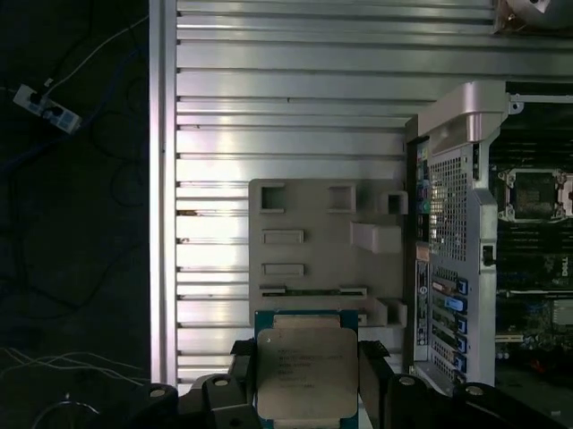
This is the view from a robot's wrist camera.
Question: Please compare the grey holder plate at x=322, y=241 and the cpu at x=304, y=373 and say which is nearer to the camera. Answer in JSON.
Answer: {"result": "cpu"}

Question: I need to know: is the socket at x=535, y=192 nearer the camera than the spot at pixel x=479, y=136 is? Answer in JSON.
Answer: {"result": false}

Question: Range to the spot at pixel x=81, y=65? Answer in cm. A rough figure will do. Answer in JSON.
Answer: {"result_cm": 129}

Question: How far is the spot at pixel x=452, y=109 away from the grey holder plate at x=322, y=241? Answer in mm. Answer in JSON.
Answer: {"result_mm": 231}

